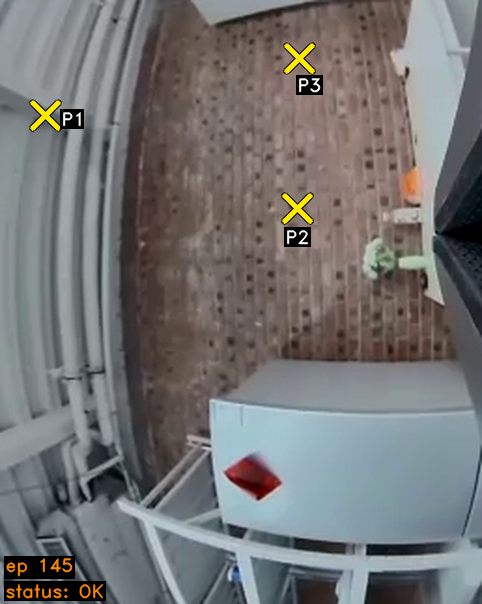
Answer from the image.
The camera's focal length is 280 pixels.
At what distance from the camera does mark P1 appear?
136 cm

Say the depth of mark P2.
133 cm

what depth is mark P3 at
119 cm

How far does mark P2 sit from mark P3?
89 cm

